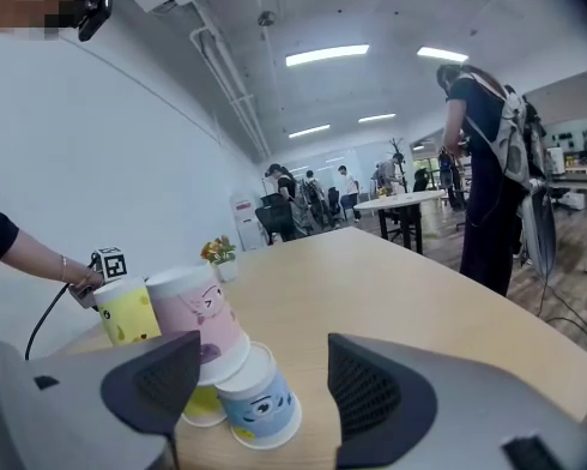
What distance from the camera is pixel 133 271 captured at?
61.8 centimetres

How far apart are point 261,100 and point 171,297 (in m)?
4.92

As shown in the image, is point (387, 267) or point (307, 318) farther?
point (387, 267)

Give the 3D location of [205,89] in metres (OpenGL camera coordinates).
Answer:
(-1.396, 2.561, -2.388)

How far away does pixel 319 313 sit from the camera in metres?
0.31

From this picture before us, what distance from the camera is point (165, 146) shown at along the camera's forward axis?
3.598 feet

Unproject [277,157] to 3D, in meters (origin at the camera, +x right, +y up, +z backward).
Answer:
(-0.406, 2.173, -4.852)

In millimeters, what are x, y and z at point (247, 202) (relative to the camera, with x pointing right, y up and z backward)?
(-622, 458, -2386)

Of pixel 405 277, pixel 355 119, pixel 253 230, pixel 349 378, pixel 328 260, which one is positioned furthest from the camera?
pixel 355 119

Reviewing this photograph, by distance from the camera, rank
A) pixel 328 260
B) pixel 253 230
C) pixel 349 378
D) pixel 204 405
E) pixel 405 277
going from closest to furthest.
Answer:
pixel 349 378 < pixel 204 405 < pixel 405 277 < pixel 328 260 < pixel 253 230

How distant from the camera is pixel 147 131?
89.9 cm

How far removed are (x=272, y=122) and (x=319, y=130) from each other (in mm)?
1319

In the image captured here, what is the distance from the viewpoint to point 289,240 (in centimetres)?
230.0

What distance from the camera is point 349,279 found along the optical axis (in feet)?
1.34

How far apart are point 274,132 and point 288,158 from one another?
2.813ft

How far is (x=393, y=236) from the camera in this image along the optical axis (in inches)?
114.39

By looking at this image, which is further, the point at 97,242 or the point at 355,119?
the point at 355,119

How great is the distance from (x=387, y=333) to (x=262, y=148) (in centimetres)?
527.3

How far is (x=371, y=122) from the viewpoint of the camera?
15.456ft

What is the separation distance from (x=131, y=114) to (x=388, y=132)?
5.92m

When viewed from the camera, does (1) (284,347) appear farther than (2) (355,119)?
No

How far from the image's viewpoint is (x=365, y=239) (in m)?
0.71

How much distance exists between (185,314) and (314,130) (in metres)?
5.53
